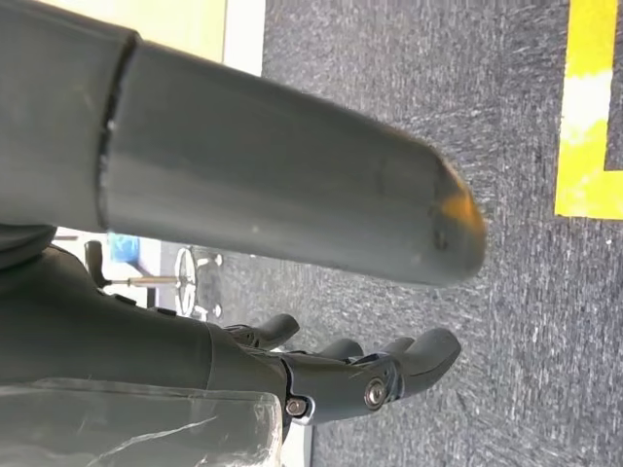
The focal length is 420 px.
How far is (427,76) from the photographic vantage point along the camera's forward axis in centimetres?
69.1

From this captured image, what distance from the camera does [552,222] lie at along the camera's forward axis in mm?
523

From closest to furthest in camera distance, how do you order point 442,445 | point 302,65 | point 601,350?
point 601,350, point 442,445, point 302,65

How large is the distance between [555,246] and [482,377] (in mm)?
228

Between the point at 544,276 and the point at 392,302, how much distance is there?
0.961 ft

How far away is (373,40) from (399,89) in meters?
0.133

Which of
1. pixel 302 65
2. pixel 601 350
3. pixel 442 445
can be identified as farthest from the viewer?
pixel 302 65

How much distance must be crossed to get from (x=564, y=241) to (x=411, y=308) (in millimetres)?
290

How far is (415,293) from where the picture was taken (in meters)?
0.725

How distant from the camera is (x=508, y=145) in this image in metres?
0.571

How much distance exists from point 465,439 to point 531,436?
0.115m

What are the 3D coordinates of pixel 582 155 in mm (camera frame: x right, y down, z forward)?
(333, -96, 490)

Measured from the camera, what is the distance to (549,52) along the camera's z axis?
52.1 centimetres

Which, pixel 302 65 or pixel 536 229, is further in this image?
pixel 302 65

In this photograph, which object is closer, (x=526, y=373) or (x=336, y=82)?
(x=526, y=373)

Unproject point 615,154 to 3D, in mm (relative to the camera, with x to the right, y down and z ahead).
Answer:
(352, -92, 459)

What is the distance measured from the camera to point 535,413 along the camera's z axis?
545 millimetres

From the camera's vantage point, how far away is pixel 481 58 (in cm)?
60.6

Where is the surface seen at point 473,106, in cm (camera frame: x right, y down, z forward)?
(24.6, -19.2, 61.8)

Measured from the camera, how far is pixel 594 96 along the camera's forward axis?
0.477m

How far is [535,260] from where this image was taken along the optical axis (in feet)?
1.780

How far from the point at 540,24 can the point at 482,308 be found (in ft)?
1.309
